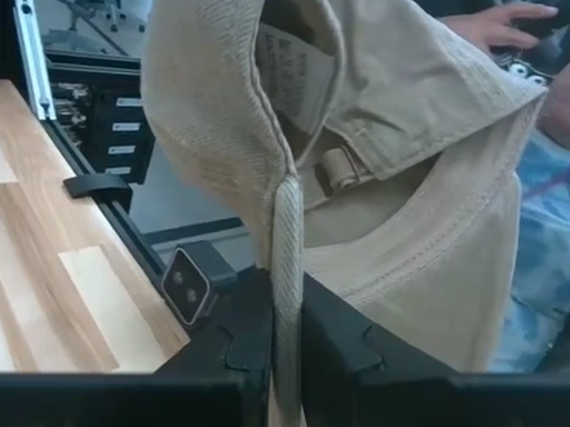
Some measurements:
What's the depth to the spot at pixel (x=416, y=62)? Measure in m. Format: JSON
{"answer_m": 0.140}
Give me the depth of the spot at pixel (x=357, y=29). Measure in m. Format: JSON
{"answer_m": 0.135}
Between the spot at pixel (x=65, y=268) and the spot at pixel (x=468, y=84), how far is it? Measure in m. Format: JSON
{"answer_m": 0.286}
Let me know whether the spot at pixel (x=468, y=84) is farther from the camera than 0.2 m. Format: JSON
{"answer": false}
